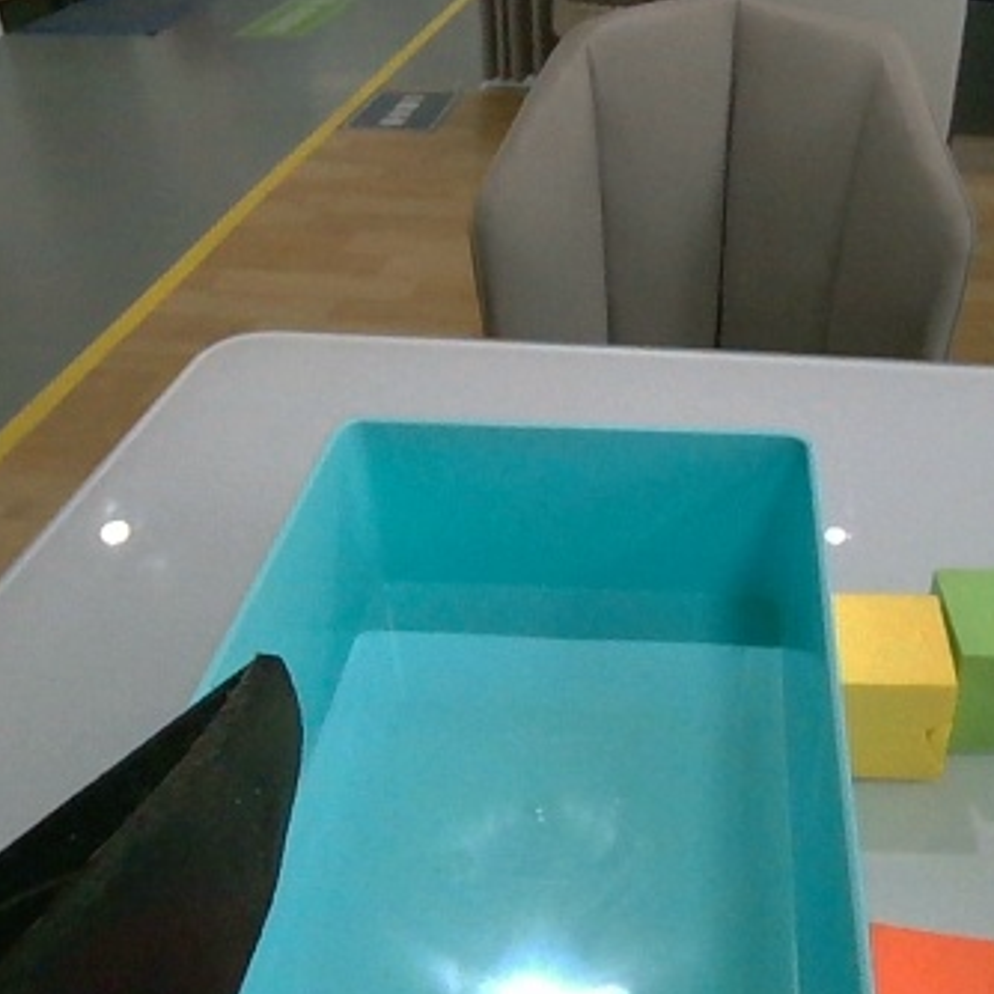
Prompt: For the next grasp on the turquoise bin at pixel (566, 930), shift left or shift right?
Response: left

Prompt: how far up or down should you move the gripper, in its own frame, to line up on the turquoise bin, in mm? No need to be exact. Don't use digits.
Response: down three hundred thirty-two millimetres

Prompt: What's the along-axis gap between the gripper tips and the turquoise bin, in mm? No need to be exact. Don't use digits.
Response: two hundred thirty-nine millimetres

